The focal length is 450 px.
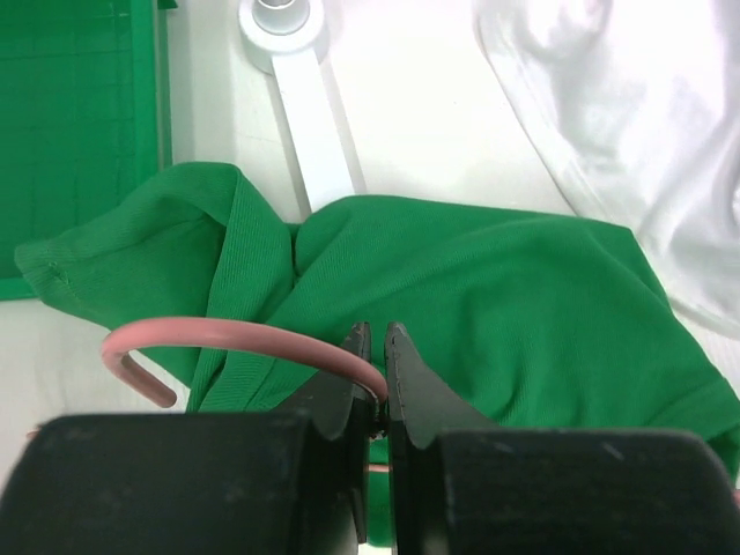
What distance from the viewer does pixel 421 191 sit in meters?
0.300

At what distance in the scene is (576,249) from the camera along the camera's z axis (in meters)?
0.260

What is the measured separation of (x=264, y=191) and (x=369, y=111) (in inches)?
3.53

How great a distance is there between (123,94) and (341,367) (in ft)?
0.993

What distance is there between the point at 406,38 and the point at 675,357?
0.271 meters

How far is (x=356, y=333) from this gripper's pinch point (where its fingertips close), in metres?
0.017

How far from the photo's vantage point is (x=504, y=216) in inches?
10.89

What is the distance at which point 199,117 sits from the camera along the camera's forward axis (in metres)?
0.302

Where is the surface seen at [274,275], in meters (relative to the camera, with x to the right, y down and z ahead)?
(-0.056, -0.001, 0.250)

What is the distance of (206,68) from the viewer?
308 mm

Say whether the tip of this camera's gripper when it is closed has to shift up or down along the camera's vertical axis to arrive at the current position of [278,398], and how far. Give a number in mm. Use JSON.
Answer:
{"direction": "down", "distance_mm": 45}

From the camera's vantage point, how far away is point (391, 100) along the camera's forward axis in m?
0.309

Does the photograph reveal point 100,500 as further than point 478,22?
No

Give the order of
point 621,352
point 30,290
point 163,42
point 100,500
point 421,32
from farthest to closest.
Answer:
point 421,32 > point 163,42 > point 621,352 > point 30,290 > point 100,500

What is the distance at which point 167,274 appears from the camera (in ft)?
0.758

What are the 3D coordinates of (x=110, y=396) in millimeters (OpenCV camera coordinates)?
(-163, 72, 274)

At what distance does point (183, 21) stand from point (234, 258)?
192mm

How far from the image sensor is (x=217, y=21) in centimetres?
31.3

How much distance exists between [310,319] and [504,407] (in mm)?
113

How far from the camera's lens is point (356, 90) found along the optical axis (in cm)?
30.9

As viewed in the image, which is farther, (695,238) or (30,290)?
(695,238)

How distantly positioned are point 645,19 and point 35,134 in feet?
1.264

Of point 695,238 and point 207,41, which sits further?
point 207,41

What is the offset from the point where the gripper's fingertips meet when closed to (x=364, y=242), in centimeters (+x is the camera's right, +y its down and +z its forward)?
(-0.7, -3.9, 10.3)

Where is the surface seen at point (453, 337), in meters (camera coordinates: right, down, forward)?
(0.045, 0.034, 0.258)

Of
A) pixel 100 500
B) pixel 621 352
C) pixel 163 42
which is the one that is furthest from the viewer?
pixel 163 42

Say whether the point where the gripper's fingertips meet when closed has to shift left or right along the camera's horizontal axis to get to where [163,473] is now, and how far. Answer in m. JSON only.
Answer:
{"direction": "left", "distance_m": 0.016}
